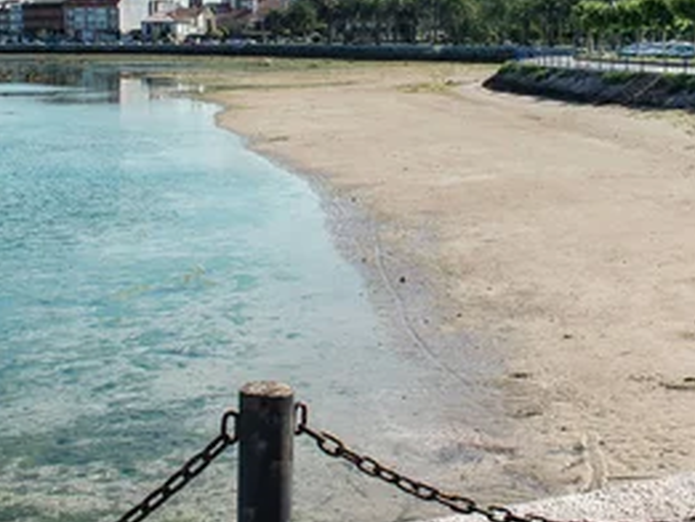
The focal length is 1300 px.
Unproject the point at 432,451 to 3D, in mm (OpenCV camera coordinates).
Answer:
(717, 1603, 11164)

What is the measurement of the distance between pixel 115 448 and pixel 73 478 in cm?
73

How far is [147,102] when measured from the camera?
234 feet

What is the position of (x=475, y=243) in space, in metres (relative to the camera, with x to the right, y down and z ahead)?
(2.12, -0.30, 21.70)

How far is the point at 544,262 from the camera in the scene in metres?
19.7

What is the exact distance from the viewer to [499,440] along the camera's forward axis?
11.4 meters

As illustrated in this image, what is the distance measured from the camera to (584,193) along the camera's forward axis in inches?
1075

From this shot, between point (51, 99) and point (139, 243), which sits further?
point (51, 99)

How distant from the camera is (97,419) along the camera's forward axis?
1232 centimetres

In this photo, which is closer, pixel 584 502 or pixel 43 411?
pixel 584 502

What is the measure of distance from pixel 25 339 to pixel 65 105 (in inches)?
2211

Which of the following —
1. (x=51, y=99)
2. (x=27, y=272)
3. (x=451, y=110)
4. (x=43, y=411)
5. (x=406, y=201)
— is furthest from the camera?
(x=51, y=99)

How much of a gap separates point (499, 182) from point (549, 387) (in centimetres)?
1687

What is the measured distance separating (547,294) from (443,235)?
538 centimetres

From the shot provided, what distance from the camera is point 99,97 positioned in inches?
3056

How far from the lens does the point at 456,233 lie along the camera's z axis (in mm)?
22902

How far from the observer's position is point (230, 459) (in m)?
11.3

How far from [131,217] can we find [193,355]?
11.9 metres

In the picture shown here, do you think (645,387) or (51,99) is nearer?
(645,387)

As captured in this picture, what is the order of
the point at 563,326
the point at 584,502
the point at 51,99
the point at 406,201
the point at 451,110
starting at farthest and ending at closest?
the point at 51,99 → the point at 451,110 → the point at 406,201 → the point at 563,326 → the point at 584,502

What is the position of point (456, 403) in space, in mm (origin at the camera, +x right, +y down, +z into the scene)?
(1042, 1357, 12617)

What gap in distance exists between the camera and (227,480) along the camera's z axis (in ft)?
35.3

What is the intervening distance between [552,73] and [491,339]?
55061mm
